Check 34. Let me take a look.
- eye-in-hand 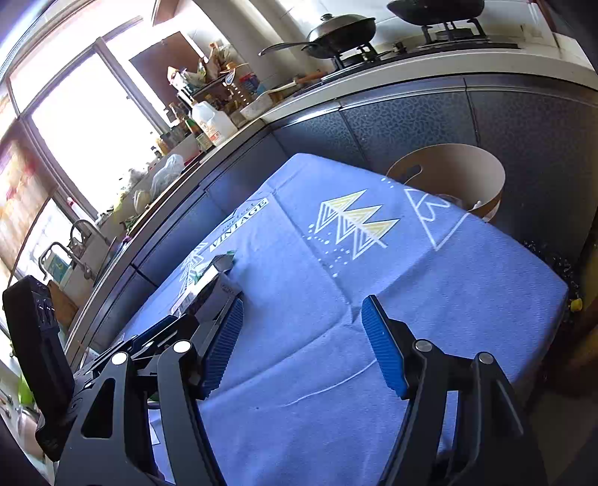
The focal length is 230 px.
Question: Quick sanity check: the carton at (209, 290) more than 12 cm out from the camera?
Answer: yes

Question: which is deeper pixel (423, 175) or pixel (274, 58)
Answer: Probably pixel (274, 58).

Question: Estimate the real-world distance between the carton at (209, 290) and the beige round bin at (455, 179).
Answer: Roughly 48.4 cm in a straight line.

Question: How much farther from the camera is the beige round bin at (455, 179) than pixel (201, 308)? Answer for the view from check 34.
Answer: Something like 8.9 cm.

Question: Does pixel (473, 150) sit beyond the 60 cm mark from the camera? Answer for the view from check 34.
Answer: no

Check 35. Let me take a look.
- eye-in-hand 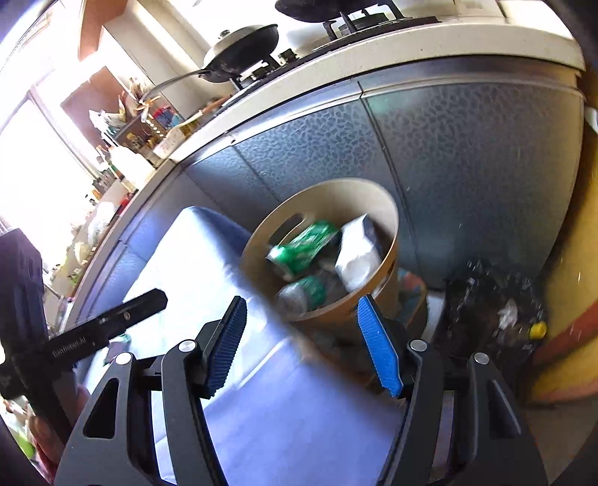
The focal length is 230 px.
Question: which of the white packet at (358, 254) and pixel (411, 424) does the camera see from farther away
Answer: It's the white packet at (358, 254).

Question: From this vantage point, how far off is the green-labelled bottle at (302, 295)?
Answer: 24.9 cm.

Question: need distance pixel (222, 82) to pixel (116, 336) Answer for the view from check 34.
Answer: ~136.4 cm

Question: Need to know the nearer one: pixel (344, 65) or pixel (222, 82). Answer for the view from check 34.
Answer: That would be pixel (344, 65).

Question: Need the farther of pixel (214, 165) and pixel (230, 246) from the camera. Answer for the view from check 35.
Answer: Pixel (214, 165) is deeper.

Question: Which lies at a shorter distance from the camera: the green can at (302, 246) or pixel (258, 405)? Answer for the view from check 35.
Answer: Pixel (258, 405) is closer.

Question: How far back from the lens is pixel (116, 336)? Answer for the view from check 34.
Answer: Roughly 61.7 cm from the viewpoint.

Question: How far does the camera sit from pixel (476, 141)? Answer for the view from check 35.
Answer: Approximately 24.1 cm.

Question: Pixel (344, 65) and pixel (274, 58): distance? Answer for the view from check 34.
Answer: Around 63.3 cm.

